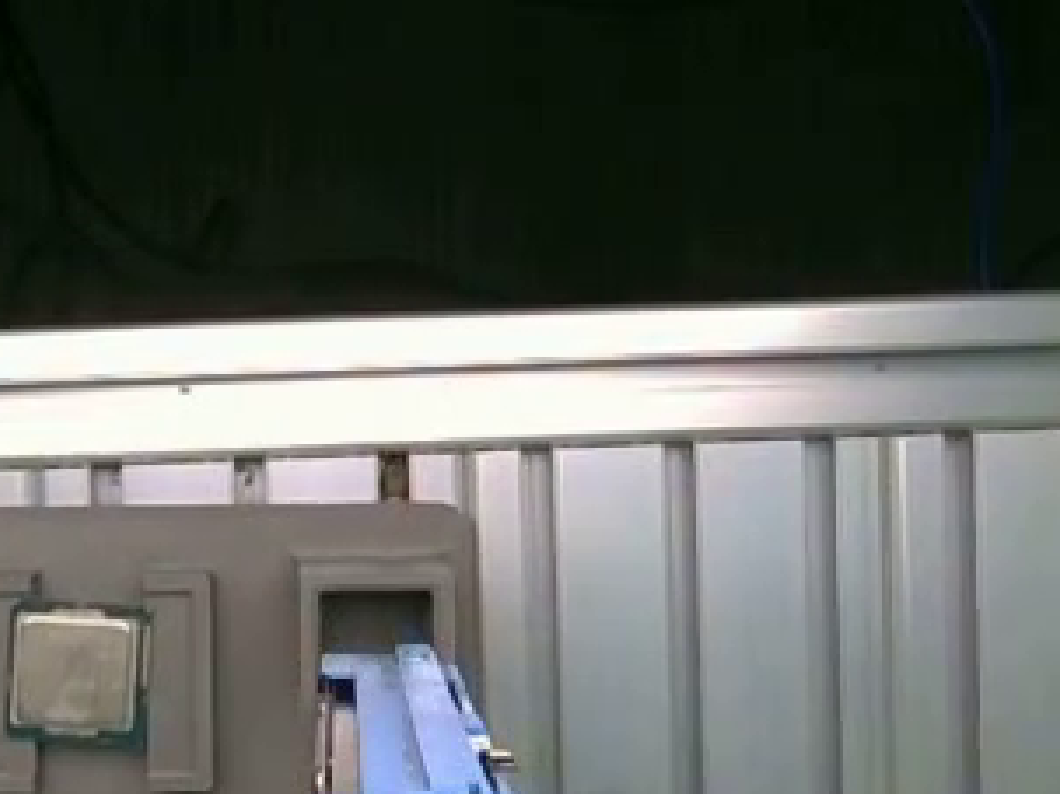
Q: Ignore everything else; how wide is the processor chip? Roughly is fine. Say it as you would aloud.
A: Thirty-five millimetres.
